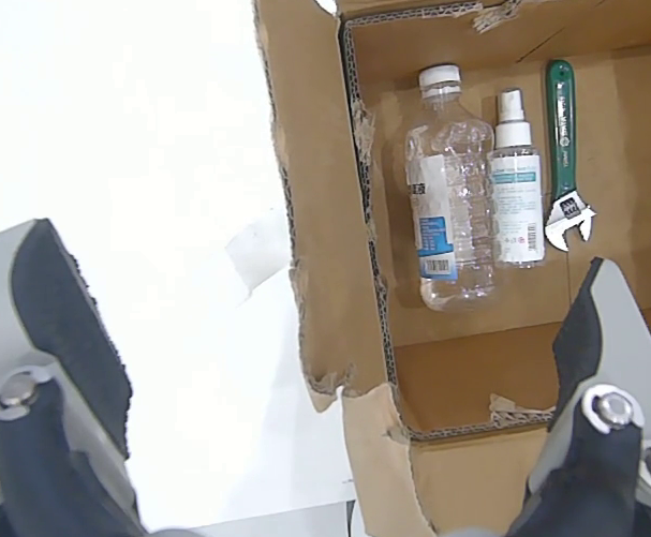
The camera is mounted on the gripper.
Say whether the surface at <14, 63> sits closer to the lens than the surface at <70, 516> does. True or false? false
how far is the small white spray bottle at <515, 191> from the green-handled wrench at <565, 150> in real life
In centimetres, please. 6.5
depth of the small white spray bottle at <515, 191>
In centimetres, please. 40.3
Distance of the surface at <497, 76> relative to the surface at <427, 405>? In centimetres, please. 27.0
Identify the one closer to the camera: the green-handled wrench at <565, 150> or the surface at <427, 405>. surface at <427, 405>
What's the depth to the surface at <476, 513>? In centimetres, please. 28.4
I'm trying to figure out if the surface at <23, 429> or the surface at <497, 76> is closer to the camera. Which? surface at <23, 429>
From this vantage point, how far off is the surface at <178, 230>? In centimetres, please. 43.0
